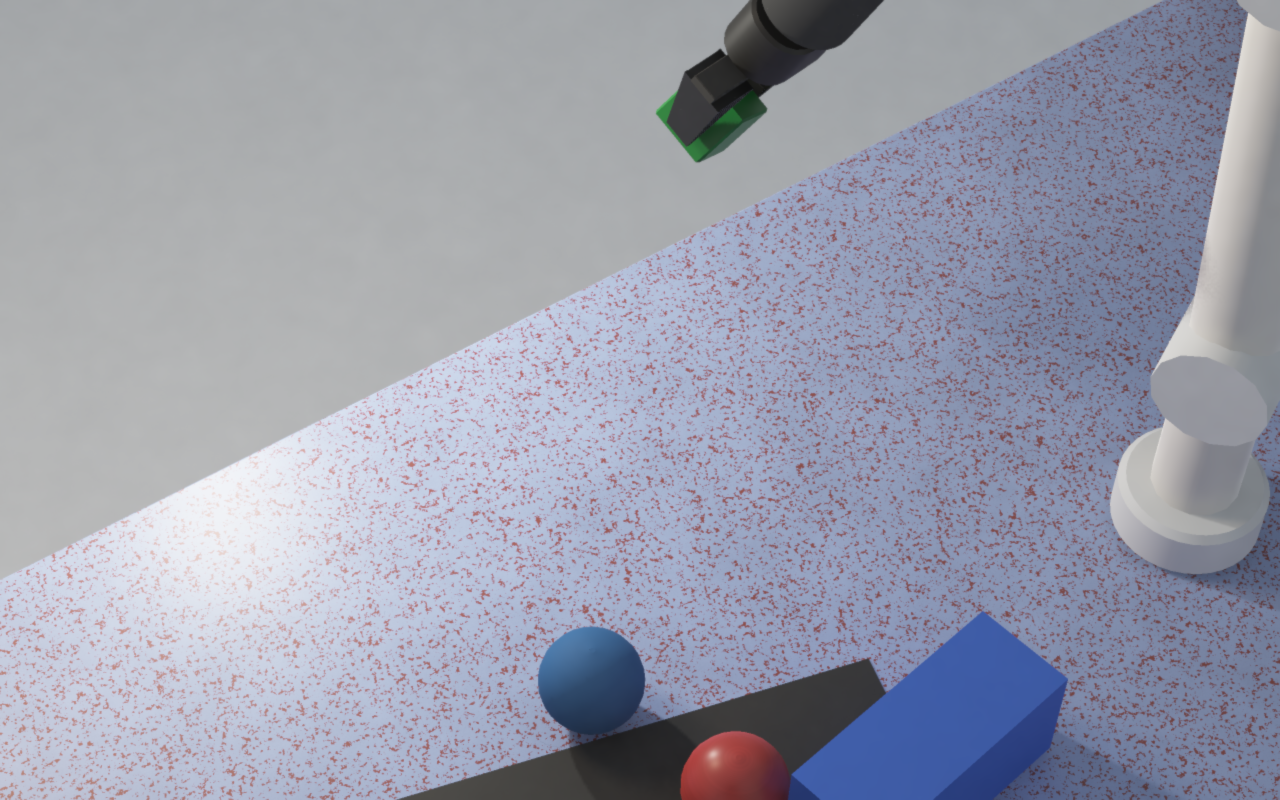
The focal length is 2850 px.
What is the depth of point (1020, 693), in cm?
146.0
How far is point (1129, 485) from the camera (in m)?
1.59
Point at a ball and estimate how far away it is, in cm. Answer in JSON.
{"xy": [591, 680], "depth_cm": 147.4}
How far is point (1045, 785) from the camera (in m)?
1.50
